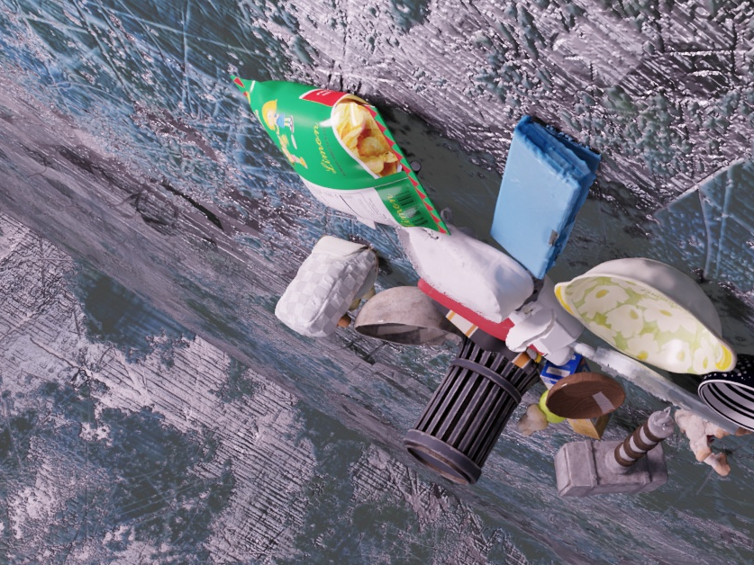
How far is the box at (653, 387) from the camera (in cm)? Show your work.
Opposite edges: (575, 344), (744, 431)
Physical size across the line of sight ≈ 25.2 cm
Size in pixels = √((744 − 575)² + (431 − 344)²) = 190 px
Focal length ≈ 830 px
Depth = focal length × physical size / size in pixels = 830 × 25.2 / 190 = 110.1 cm
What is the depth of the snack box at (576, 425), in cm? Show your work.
Opposite edges: (568, 361), (600, 439)
Physical size across the line of sight ≈ 13.5 cm
Size in pixels = √((600 − 568)² + (439 − 361)²) = 84 px
Depth = focal length × physical size / size in pixels = 830 × 13.5 / 84 = 133.4 cm
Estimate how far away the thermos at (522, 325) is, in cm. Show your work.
Opposite edges: (417, 282), (583, 330)
Physical size across the line of sight ≈ 24.2 cm
Size in pixels = √((583 − 417)² + (330 − 282)²) = 173 px
Depth = focal length × physical size / size in pixels = 830 × 24.2 / 173 = 116.1 cm
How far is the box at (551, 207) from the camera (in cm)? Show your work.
Opposite edges: (563, 133), (509, 254)
Physical size across the line of sight ≈ 14.2 cm
Size in pixels = √((563 − 509)² + (254 − 133)²) = 133 px
Depth = focal length × physical size / size in pixels = 830 × 14.2 / 133 = 88.6 cm
